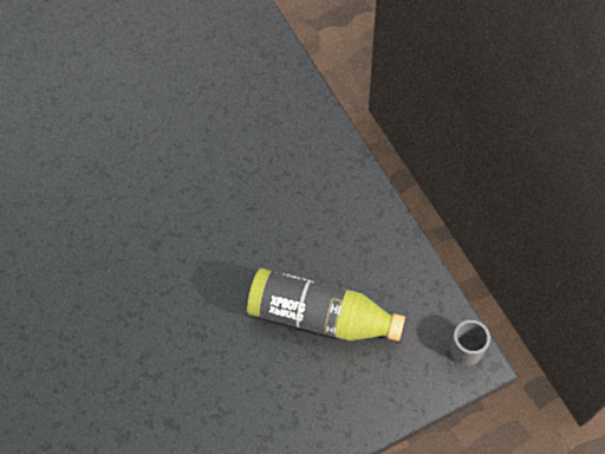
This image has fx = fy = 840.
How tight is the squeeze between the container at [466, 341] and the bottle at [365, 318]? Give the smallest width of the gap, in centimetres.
6.1 cm

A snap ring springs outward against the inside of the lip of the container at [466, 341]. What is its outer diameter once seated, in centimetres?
3.6 cm

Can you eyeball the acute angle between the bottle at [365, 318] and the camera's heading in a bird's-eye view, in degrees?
71°

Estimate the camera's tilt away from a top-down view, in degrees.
28°

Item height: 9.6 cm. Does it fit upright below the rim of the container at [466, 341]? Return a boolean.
false

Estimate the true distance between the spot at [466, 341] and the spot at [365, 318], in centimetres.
13.3 cm

